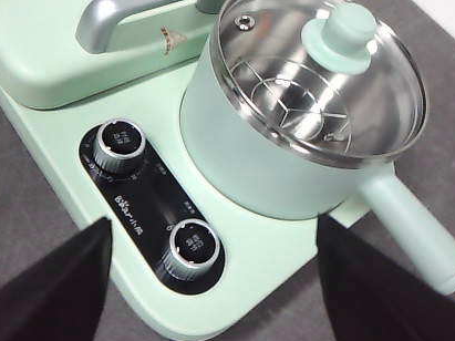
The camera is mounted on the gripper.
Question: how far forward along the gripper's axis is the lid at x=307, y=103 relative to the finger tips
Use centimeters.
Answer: around 26.8cm

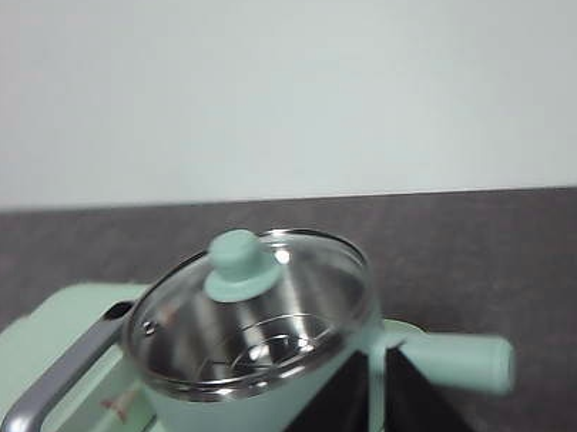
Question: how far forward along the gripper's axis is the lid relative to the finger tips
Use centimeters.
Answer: around 29.9cm

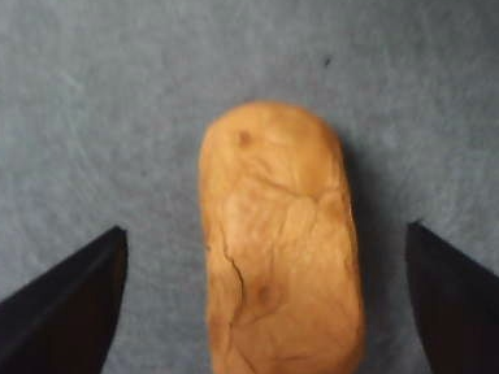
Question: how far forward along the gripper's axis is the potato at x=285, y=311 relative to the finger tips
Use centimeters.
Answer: around 2.5cm

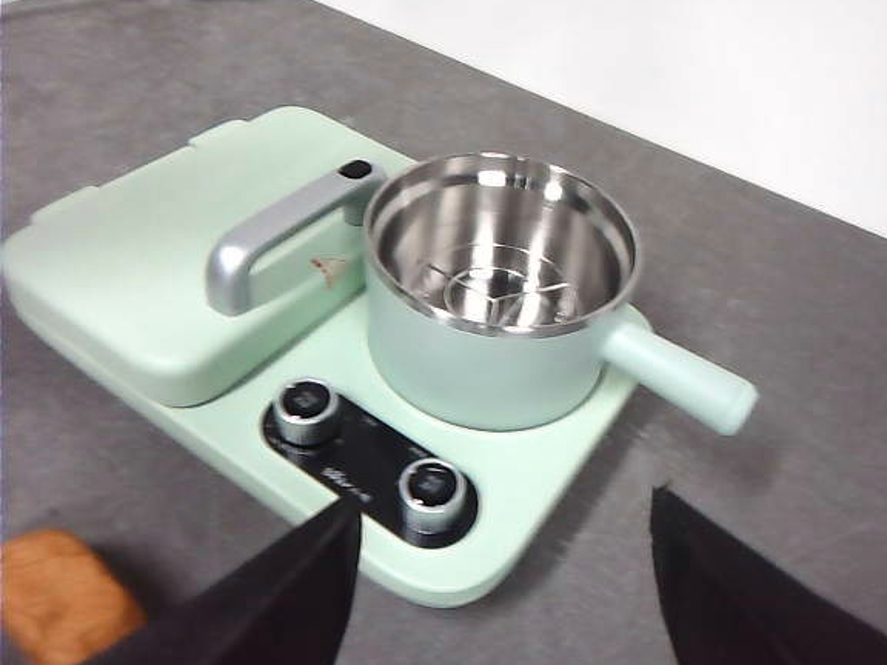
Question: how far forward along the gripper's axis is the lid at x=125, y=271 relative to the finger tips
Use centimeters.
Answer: around 29.2cm

